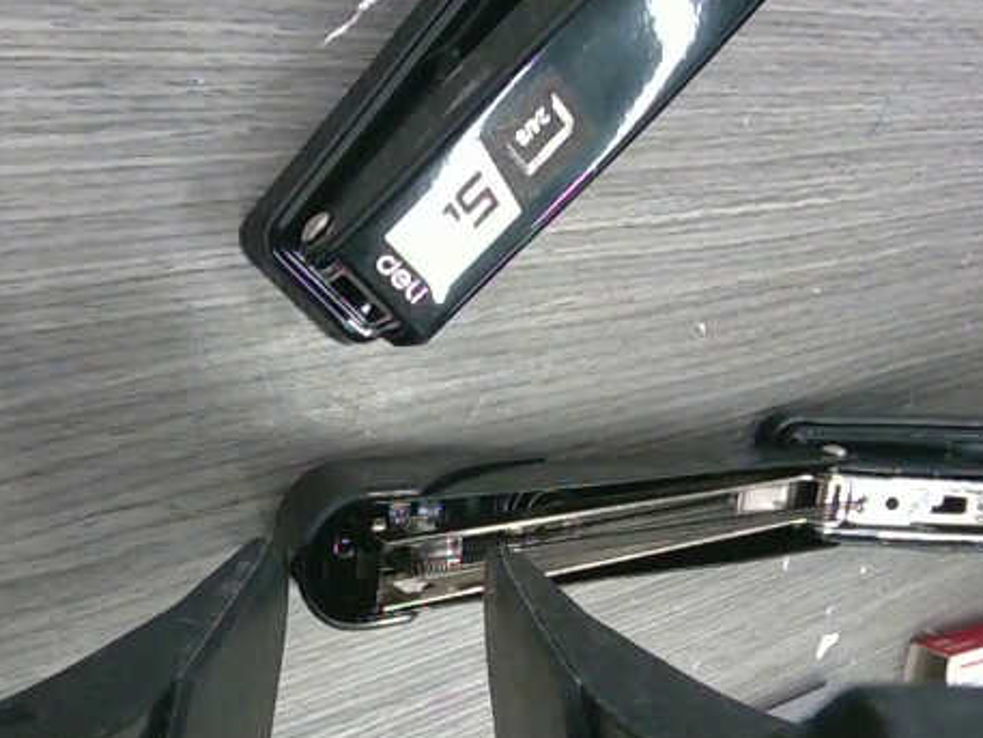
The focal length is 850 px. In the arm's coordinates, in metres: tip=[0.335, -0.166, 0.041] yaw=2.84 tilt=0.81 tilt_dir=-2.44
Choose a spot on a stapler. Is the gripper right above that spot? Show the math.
Stapler: at (545, 50)
Spot straight below the gripper: (368, 549)
Error right in the picture ≈ 0.014 m
Error up in the picture ≈ 0.081 m
Picture right, in the arm's axes = (cos(yaw), sin(yaw)) = (cos(2.84), sin(2.84)) = (-0.955, 0.297)
Picture up, in the arm's axes = (-sin(yaw), cos(yaw)) = (-0.297, -0.955)
Move = error right × picture right + error up × picture up = 0.014 × (-0.955, 0.297) + 0.081 × (-0.297, -0.955) = (-0.037, -0.073) m
Target = tip + move = (0.335, -0.166) + (-0.037, -0.073) = (0.298, -0.239) m
Distance to move = √((-0.037)² + (-0.073)²) = 0.082 m
Lined up (within 0.02 m)? 0.082 ≥ 0.02, so no
